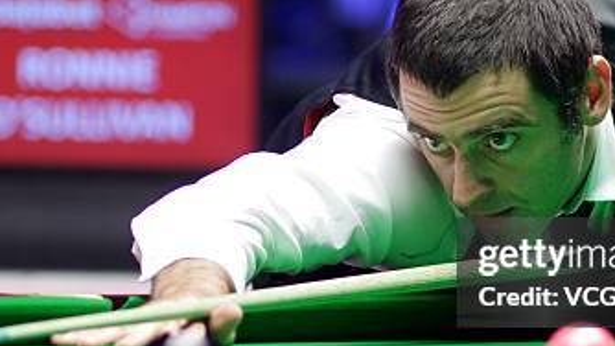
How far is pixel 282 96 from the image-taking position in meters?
15.3

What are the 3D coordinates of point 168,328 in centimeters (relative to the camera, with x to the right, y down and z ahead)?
(-17, 19, 482)

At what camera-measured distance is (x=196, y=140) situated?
14.1 m

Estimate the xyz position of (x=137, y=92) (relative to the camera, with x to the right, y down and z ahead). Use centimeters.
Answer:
(-62, -29, 1408)

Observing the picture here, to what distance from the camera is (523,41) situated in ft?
19.5

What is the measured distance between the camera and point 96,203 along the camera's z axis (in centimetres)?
1474

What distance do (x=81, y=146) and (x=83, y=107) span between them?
0.47ft

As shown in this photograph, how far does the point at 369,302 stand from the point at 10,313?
0.59 meters

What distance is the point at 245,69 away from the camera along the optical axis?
14042 mm

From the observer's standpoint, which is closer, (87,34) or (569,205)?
(569,205)

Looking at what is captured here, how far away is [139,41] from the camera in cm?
1409

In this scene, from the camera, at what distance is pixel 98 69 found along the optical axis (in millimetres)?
14111

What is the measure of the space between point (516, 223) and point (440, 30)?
1.27ft

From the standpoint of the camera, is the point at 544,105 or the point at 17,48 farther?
the point at 17,48

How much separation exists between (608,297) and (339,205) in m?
0.51

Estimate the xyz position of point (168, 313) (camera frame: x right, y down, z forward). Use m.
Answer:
(-0.17, 0.18, 4.84)

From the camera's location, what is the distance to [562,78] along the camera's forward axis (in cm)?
602

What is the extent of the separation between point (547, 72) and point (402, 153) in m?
0.32

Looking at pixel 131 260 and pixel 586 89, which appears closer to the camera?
pixel 586 89

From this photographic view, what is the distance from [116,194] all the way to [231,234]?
9138 millimetres

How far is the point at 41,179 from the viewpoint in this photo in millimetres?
14193
